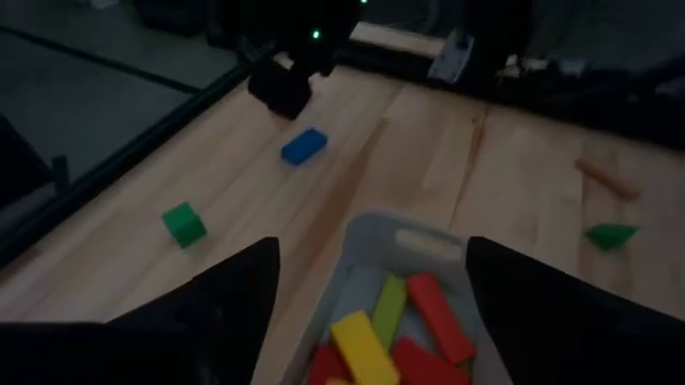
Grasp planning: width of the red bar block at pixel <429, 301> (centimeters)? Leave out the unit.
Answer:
2.4
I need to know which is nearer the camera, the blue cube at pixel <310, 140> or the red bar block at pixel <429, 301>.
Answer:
red bar block
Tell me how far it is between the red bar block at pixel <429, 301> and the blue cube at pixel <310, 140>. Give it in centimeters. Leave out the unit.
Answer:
25.6
